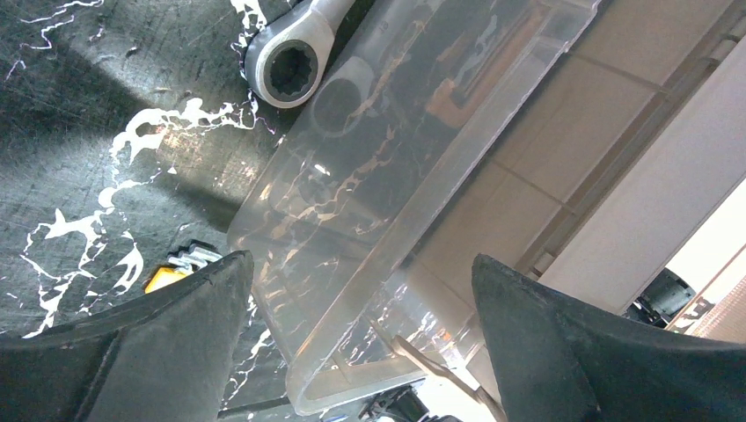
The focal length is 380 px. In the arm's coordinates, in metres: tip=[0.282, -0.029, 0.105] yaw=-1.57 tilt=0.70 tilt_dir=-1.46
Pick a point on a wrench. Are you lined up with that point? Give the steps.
Wrench: at (286, 59)
Going straight down, the gripper lands at: (349, 249)
Gap right in the image ≈ 0.025 m (measured parallel to the ground, though from here the point appears left of the landing spot)
Gap up in the image ≈ 0.044 m
Image right, in the arm's axes = (cos(yaw), sin(yaw)) = (cos(-1.57), sin(-1.57)) = (0.001, -1.000)
Image up, in the arm's axes = (-sin(yaw), cos(yaw)) = (1.000, 0.001)
Move = gap right · image right + gap up · image up = 0.025 · (0.001, -1.000) + 0.044 · (1.000, 0.001) = (0.044, -0.025) m
New position = tip + move = (0.282, -0.029) + (0.044, -0.025) = (0.326, -0.054) m
Distance to move = √(0.044² + (-0.025)²) = 0.051 m
Lined up (within 0.02 m)? 0.051 ≥ 0.02, so no
